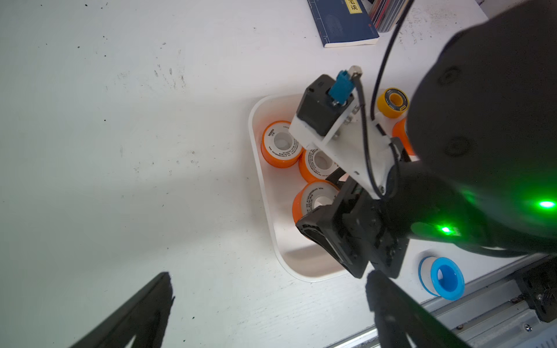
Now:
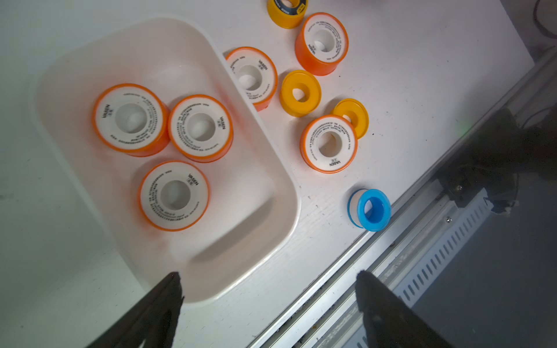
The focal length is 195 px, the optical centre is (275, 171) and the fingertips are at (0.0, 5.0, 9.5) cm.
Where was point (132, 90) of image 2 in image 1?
[288, 125]
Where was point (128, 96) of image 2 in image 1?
[285, 128]
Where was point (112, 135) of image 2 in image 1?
[270, 147]
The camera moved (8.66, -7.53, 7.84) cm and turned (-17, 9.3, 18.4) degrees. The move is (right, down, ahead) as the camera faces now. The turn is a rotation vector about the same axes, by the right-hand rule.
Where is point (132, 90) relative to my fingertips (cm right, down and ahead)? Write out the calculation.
Same point in image 1: (288, 125)
Lens distortion: small
Without the rotation = (288, 125) rotated by (17, -9.3, -18.4) degrees = (229, 61)
Parallax in x = 229 - 132 = 97 px
Pixels from centre = 229 - 275 = -46 px
Depth = (focal length * move right - pixels from centre * move ahead) / parallax = (195 * 8.66 - (-46) * 7.84) / 97 = (1688.7 - (-360.64)) / 97 = 2049.34 / 97 = 21.1 cm
Right of the camera ≈ -15.5 cm
Down from the camera ≈ -8.2 cm
From the fingertips = (right, down, depth) - fingertips = (-15.5, -8.2, 21.1) - (0.0, 5.0, 9.5) = (-15.5, -13.2, 11.6) cm
Between the fingers? no
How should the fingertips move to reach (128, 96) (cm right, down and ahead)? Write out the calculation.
Same point in image 1: (285, 128)
Lens distortion: small
Without the rotation = (285, 128) rotated by (17, -9.3, -18.4) degrees = (227, 65)
Parallax in x = 227 - 128 = 99 px
Pixels from centre = 227 - 275 = -48 px
Depth = (focal length * move right - pixels from centre * move ahead) / parallax = (195 * 8.66 - (-48) * 7.84) / 99 = (1688.7 - (-376.32)) / 99 = 2065.02 / 99 = 20.9 cm
Right of the camera ≈ -15.8 cm
Down from the camera ≈ -7.6 cm
From the fingertips = (right, down, depth) - fingertips = (-15.8, -7.6, 20.9) - (0.0, 5.0, 9.5) = (-15.8, -12.6, 11.4) cm
Between the fingers? no
